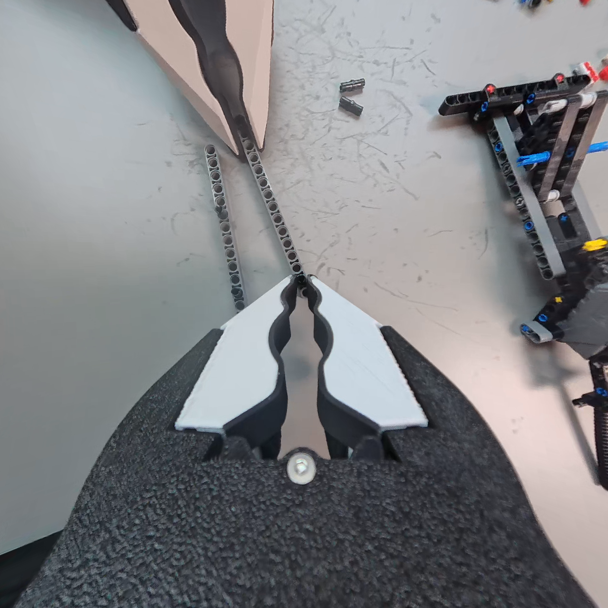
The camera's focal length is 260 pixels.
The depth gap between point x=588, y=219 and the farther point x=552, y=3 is three centimetres.
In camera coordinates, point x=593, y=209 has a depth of eighteen centimetres.
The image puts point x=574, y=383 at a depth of seventeen centimetres.
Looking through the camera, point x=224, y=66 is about sixteen centimetres away.
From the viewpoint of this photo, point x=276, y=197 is sixteen centimetres away.
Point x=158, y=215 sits sixteen centimetres from the camera.
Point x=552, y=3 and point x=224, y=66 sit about twenty-four centimetres from each other.
